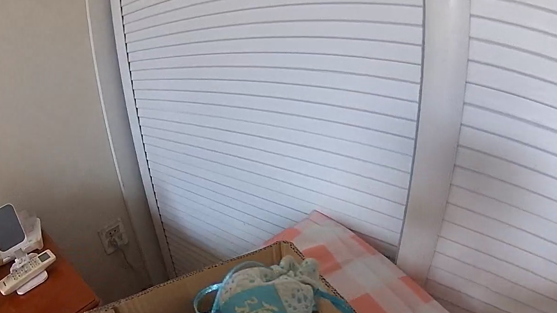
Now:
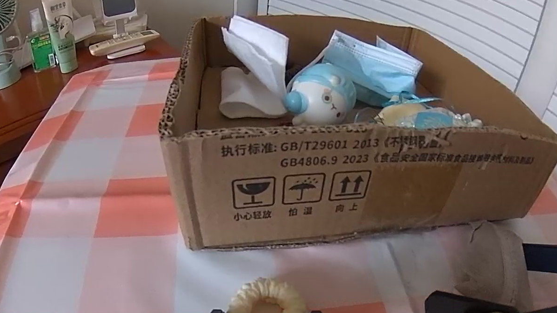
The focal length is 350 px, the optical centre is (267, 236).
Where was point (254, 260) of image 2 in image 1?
out of view
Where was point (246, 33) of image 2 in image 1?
out of view
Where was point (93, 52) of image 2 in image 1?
[3, 291]
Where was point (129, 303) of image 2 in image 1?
out of view
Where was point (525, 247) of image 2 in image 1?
out of view
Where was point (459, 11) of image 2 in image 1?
[328, 162]
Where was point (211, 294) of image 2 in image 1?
out of view
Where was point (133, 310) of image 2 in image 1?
out of view
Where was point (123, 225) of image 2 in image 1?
out of view
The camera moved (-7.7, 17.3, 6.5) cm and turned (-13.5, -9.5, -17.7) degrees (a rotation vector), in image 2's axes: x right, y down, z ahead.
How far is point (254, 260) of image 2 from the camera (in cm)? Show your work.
Match in image 1: out of view, so can't triangulate
Estimated depth ≈ 19.7 cm
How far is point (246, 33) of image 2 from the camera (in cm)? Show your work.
Match in image 1: out of view, so can't triangulate
Estimated depth ≈ 25.1 cm
